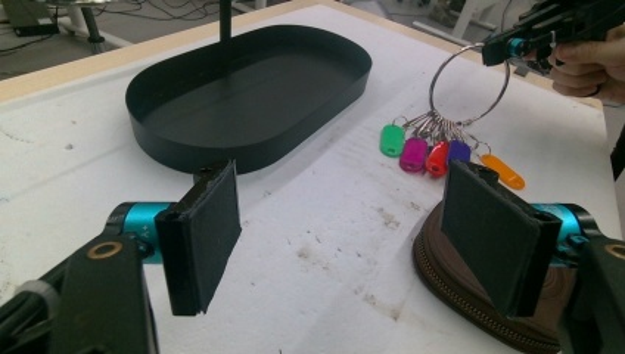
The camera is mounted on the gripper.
1. Measured from the camera, is the surface at x=145, y=335 farther than the surface at x=422, y=323? (Y/N)
N
2. Pick the farther one: the surface at x=593, y=80 or the surface at x=494, y=84.
the surface at x=494, y=84
3. which is deeper the surface at x=457, y=129 or the surface at x=445, y=250
the surface at x=457, y=129
4. what is distance between the surface at x=457, y=129 and the surface at x=322, y=198
7.9 inches
5. How far away does the surface at x=322, y=198 sit from the point where this was shot?
10.1 inches
